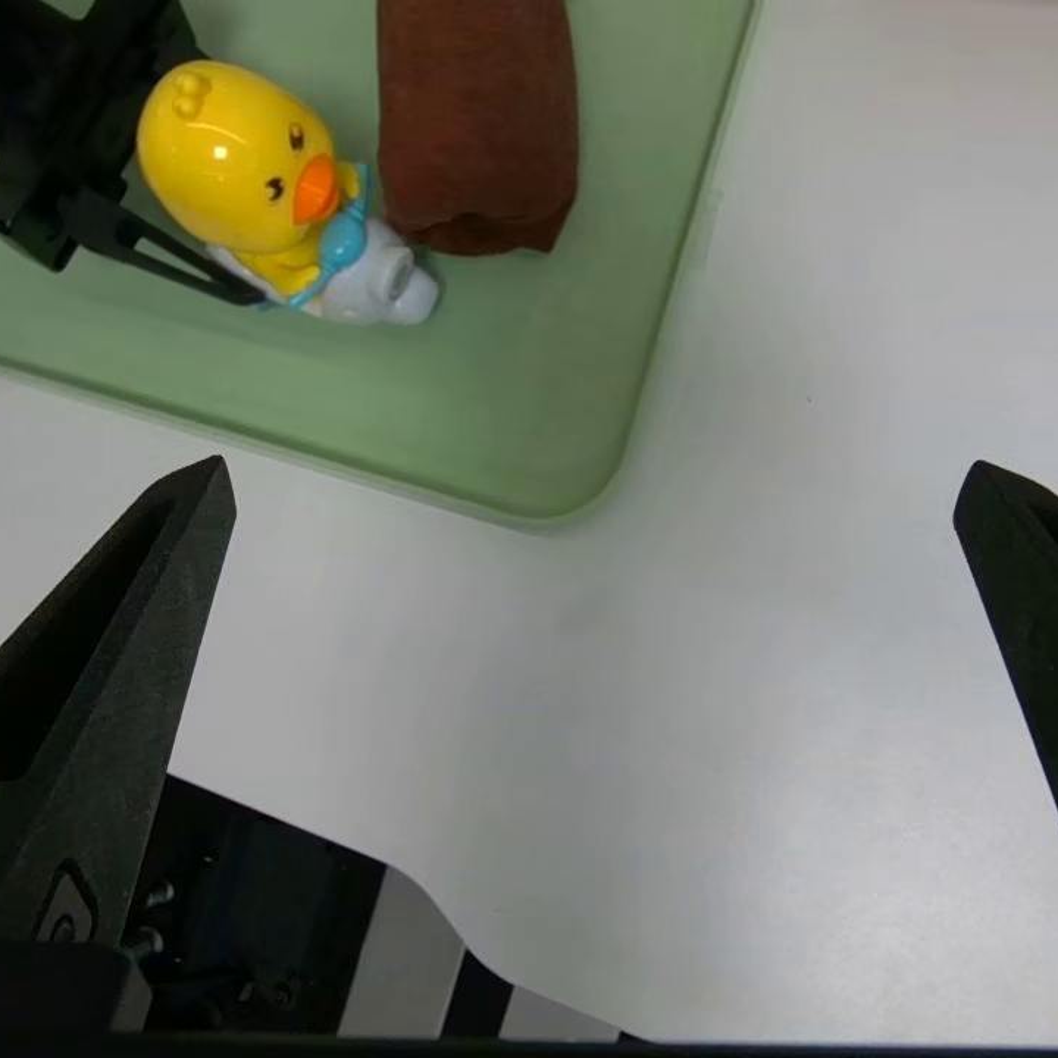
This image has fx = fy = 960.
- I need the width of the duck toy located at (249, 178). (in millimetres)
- 53 millimetres
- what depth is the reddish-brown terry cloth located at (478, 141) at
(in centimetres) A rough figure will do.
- 32 centimetres
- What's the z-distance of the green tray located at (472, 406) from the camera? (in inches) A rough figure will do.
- 15 inches
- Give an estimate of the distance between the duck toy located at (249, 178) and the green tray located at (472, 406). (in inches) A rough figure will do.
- 5 inches
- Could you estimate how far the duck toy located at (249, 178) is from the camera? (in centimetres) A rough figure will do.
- 30 centimetres
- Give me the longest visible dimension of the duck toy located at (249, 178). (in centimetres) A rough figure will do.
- 12 centimetres
